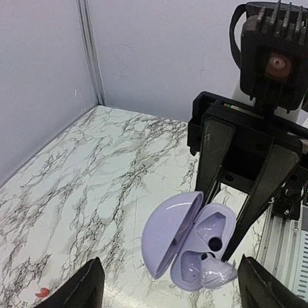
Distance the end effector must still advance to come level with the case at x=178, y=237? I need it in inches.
Roughly 0.4 in.
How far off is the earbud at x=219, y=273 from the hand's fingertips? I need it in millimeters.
Roughly 24 mm.
